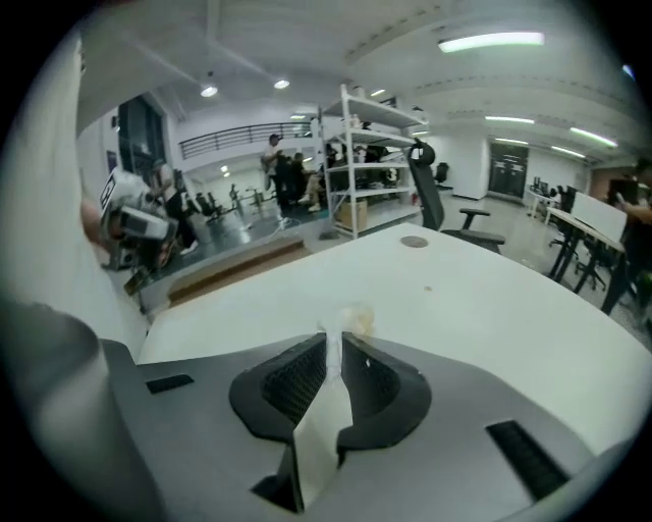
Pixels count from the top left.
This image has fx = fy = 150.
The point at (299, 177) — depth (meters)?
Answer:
Approximately 3.00 meters.
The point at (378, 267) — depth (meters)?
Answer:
Approximately 0.24 meters.
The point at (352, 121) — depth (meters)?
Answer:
Approximately 1.49 meters.
